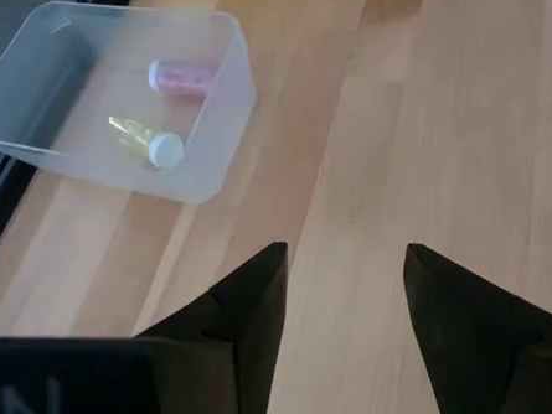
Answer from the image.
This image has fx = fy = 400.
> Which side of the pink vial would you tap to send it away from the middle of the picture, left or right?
Right
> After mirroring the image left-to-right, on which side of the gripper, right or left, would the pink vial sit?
Right
